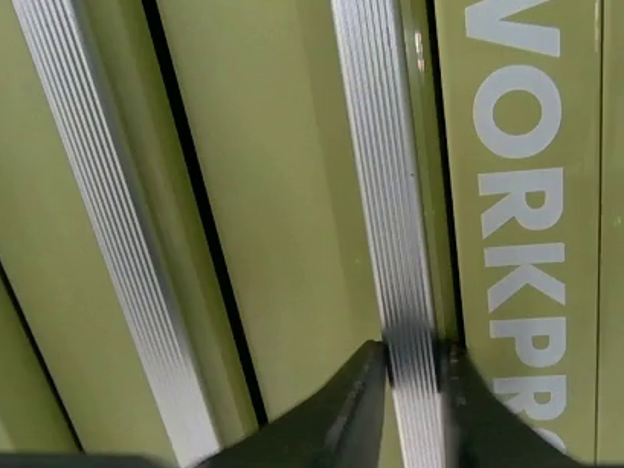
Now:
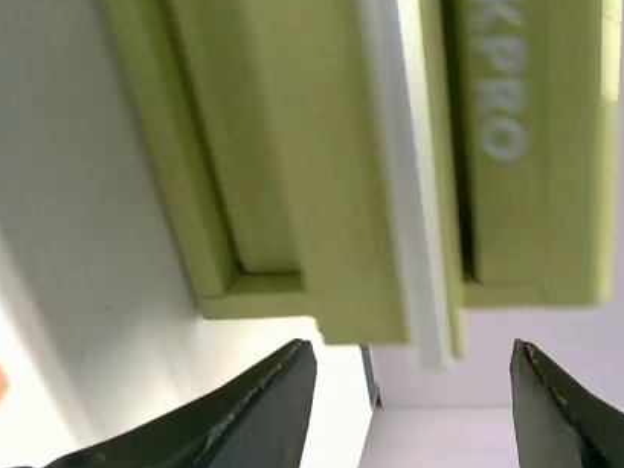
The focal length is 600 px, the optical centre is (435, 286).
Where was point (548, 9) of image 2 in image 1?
[615, 280]
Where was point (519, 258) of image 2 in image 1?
out of view
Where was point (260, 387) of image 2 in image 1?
on the gripper
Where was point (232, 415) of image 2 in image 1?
on the gripper
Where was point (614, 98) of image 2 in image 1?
out of view
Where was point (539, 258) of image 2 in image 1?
out of view
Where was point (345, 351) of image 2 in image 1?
out of view
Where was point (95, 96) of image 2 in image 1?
out of view
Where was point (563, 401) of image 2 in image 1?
on the gripper
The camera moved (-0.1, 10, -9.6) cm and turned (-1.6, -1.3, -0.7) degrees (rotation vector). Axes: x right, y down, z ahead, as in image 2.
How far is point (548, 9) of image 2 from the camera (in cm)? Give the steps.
Same point in image 1: (615, 280)
Lens distortion: small
Without the rotation = (615, 280) rotated by (1.6, 1.3, 0.7) degrees = (630, 265)
Parallax in y = 265 - 9 = 256 px
Pixels from centre = 265 - 286 = -21 px
Depth = (focal length * move down - pixels from centre * move ahead) / parallax = (600 * 10 - (-21) * (-9.6)) / 256 = (6000 - 201.6) / 256 = 5798.4 / 256 = 22.6 cm
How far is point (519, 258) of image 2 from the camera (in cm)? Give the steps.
Same point in image 1: out of view, so can't triangulate
Depth by eye ≈ 27.4 cm
